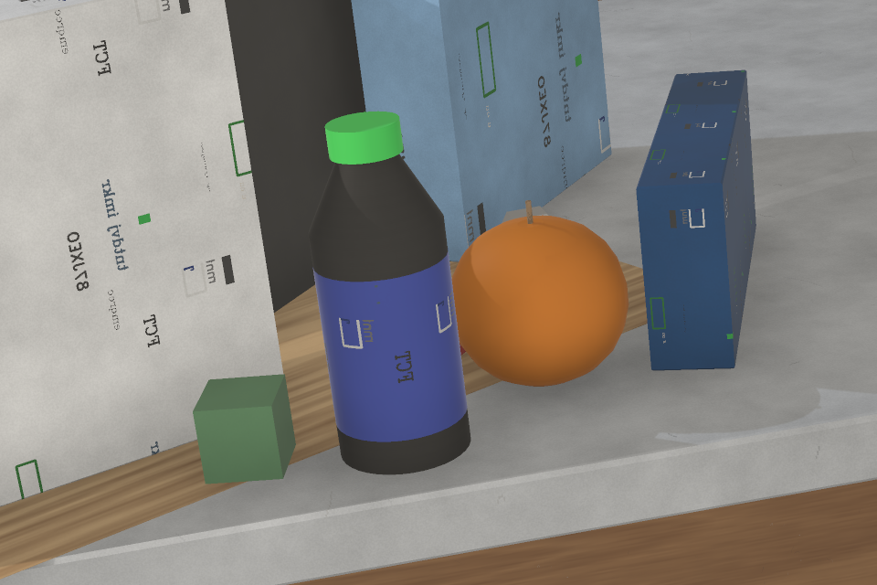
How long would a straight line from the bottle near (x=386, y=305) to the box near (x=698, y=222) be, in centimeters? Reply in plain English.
15.2 centimetres

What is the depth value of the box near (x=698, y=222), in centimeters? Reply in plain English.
Looks like 82.3 centimetres.

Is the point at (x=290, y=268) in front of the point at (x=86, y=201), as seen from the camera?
no

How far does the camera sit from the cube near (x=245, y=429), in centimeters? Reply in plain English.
Depth: 78.5 centimetres.

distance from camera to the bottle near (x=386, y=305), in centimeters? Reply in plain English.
Depth: 75.7 centimetres.

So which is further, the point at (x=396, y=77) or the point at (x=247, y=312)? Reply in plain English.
The point at (x=396, y=77) is the more distant one.

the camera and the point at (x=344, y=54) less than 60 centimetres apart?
no

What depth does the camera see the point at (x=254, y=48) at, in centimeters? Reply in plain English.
Roughly 94.9 centimetres.

